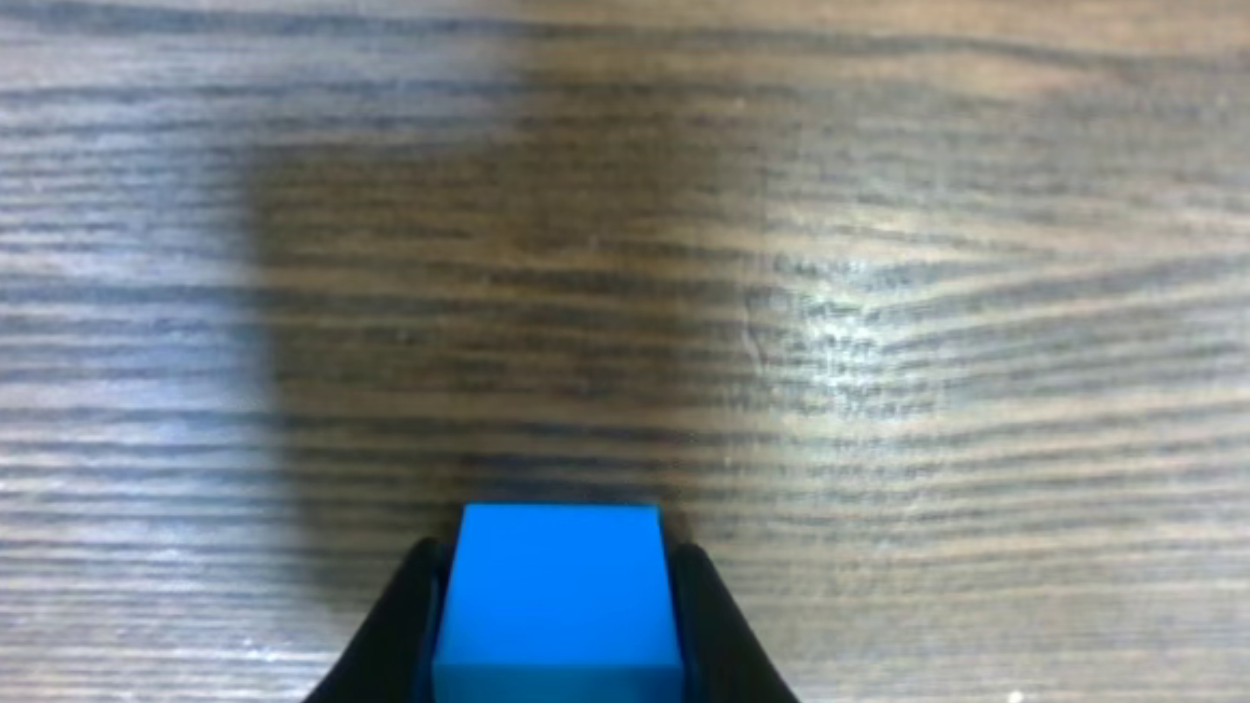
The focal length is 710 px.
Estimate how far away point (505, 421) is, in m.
0.089
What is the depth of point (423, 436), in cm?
9.0
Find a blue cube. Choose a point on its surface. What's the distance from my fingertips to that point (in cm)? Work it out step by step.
Where the fingertips would meet: at (559, 586), depth ≈ 9.9 cm
Blue cube: at (557, 671), depth ≈ 7.0 cm
Forward = object depth − fingertip depth = 7.0 − 9.9 = -2.9 cm
Right of the fingertips ≈ 0.0 cm
Down from the fingertips ≈ 0.0 cm
Straight-line distance = √(forward² + right² + down²) = √((-2.9)² + 0.0² + 0.0²) = 2.9 cm
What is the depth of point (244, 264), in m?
0.081
